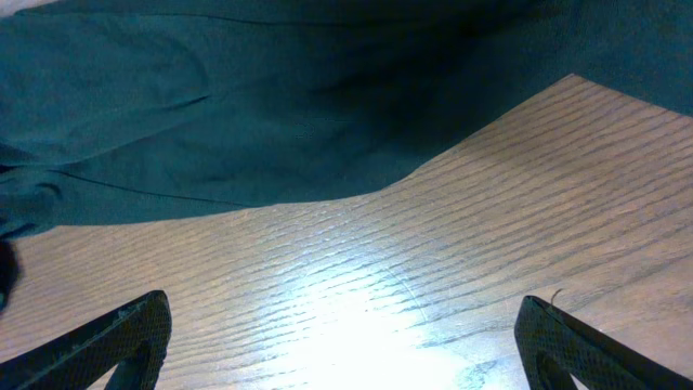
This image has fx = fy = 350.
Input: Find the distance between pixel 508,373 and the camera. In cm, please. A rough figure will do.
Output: 19cm
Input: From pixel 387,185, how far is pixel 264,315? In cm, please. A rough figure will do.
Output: 11cm
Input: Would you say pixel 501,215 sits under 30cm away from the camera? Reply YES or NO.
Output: YES
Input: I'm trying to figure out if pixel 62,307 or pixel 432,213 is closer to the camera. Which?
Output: pixel 432,213
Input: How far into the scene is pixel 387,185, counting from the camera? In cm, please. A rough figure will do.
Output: 20cm
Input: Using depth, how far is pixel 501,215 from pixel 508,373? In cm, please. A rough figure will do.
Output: 9cm
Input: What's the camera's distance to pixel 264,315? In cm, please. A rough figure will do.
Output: 22cm
